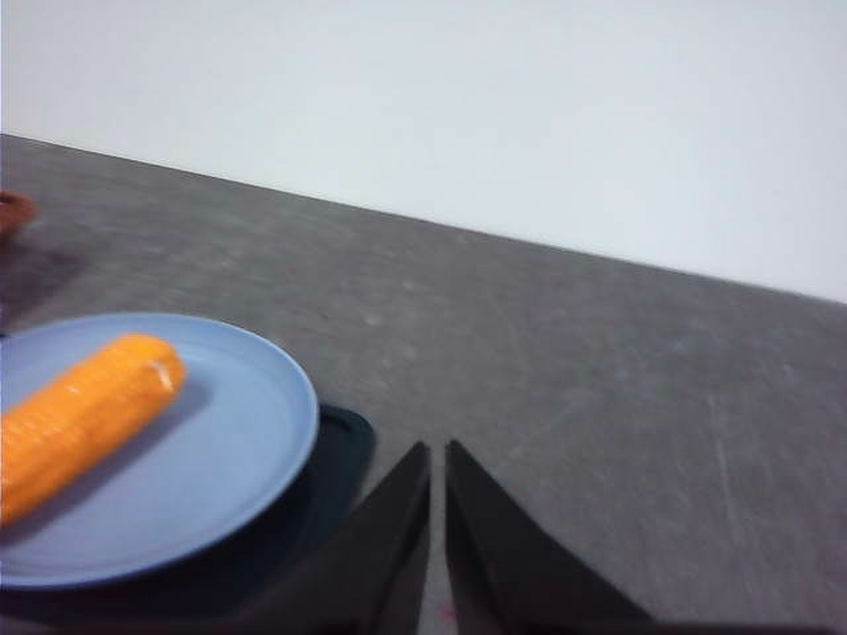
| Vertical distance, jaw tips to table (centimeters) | 16 |
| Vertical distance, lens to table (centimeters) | 24 |
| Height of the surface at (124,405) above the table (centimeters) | 4 |
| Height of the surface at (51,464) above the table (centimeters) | 4 |
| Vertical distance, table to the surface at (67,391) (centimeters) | 5 |
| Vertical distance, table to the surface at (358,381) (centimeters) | 0 |
